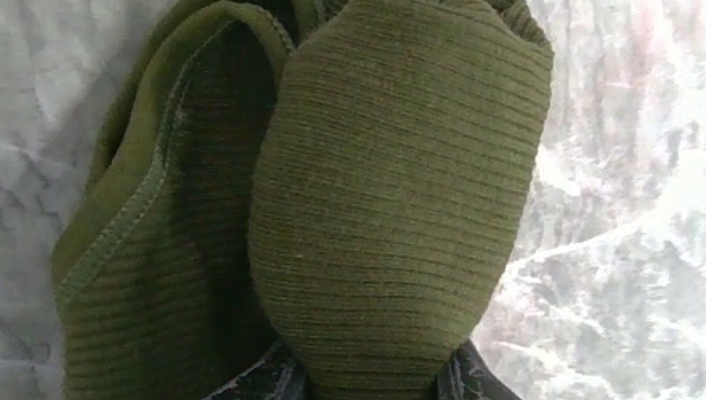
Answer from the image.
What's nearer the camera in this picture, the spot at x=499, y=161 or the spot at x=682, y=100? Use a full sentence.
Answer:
Of the spot at x=682, y=100 and the spot at x=499, y=161, the one nearer the lens is the spot at x=499, y=161.
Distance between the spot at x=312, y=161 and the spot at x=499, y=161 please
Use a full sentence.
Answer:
The real-world distance between the spot at x=312, y=161 and the spot at x=499, y=161 is approximately 2.9 cm.
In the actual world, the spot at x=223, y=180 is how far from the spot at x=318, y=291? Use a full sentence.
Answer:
In the real scene, the spot at x=223, y=180 and the spot at x=318, y=291 are separated by 3.4 cm, point to point.
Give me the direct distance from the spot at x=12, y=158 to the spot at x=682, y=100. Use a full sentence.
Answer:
Between the spot at x=12, y=158 and the spot at x=682, y=100, the distance is 19.6 cm.
